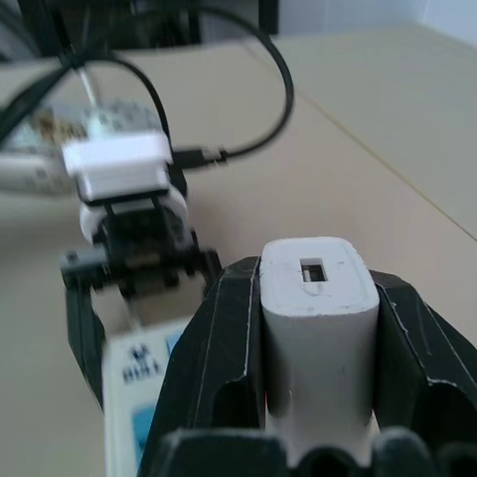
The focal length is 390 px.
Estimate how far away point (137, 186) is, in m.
0.192
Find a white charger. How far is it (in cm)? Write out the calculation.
Pixel: (318, 293)
Opposite edges: (267, 352), (374, 350)
Span in the image = sqrt((374 - 267)^2 + (352 - 350)^2) = 107 px
True span: about 2.0 cm
Distance = focal length * true span / span in the image = 390 * 2.0 / 107 = 7.3 cm
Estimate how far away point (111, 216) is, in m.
0.224
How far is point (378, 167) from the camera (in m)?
0.423
